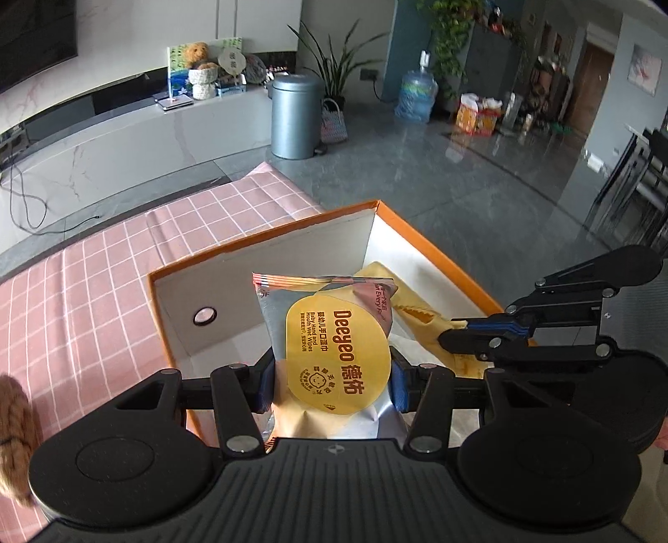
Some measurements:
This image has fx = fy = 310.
Along the viewing direction, how far away is the crinkly foil wipes pack at column 330, row 347?
=> The crinkly foil wipes pack at column 330, row 347 is at a depth of 0.11 metres.
checking depth order, the surface at column 371, row 302 or the surface at column 344, row 13 nearer the camera?
=> Looking at the surface at column 371, row 302 and the surface at column 344, row 13, what sits nearer the lens is the surface at column 371, row 302.
Which has the larger depth value, the surface at column 535, row 52 or the surface at column 136, row 324?
=> When the surface at column 535, row 52 and the surface at column 136, row 324 are compared by camera distance, the farther is the surface at column 535, row 52.
